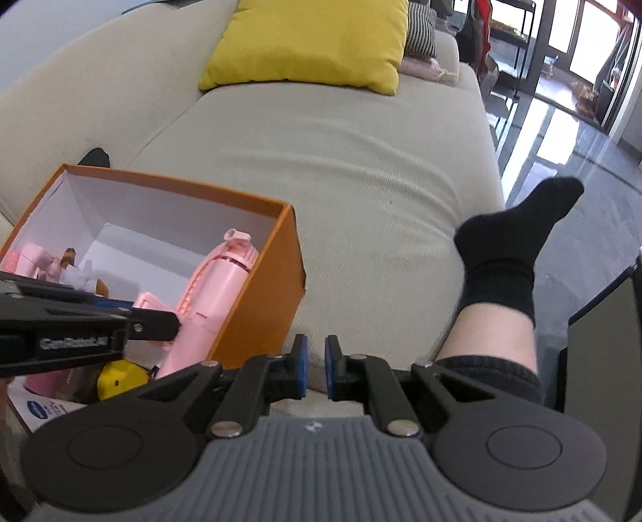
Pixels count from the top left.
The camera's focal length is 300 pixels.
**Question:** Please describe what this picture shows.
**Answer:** A black two-jawed gripper is seen in front of a light-coloured sofa that holds cushions and an open box of assorted items, with a person's leg visible on the right and a shiny tiled floor beyond.

**Question:** Need to know the nearer one: the black sock @ (510,249) or the yellow cushion @ (313,40).
**Answer:** the black sock

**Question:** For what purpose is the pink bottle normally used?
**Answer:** Holding drinks

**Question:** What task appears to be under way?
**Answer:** The gripper appears to be placing items into a box or taking them out of it.

